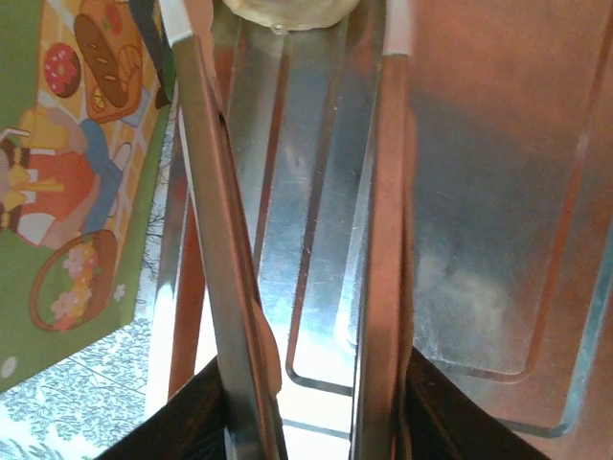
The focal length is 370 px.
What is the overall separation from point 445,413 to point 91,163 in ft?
0.43

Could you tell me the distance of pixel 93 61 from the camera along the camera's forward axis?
11.8cm

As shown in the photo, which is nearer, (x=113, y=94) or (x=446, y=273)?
(x=113, y=94)

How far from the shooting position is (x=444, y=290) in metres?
0.17

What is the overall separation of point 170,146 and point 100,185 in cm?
4.5

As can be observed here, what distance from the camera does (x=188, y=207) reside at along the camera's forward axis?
0.17m

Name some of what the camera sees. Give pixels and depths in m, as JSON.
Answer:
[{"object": "shiny tray", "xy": [479, 192], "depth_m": 0.160}]

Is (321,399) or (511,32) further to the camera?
(321,399)

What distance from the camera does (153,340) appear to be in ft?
0.61

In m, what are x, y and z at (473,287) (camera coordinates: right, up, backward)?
(0.073, -0.024, -0.164)

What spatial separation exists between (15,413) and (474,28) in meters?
0.30

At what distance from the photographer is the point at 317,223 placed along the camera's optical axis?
170mm

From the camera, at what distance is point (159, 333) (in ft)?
0.61

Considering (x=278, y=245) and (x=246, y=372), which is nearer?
(x=246, y=372)

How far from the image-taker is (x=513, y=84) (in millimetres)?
154

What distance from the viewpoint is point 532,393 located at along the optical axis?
0.544 ft

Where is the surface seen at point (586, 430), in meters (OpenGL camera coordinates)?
(0.124, -0.087, -0.164)

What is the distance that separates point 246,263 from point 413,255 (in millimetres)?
102
